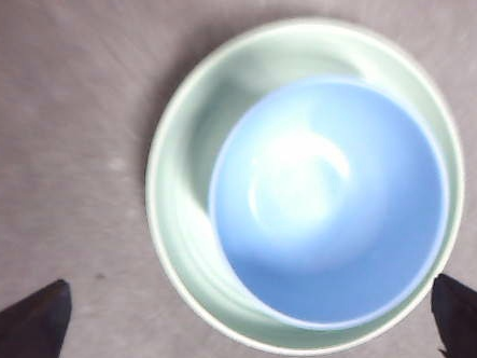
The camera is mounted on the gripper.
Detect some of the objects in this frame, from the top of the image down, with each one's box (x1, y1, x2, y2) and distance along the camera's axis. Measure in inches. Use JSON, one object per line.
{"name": "light green bowl", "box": [146, 18, 464, 355], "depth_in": 11.8}
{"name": "blue cup", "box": [209, 77, 449, 330], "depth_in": 12.6}

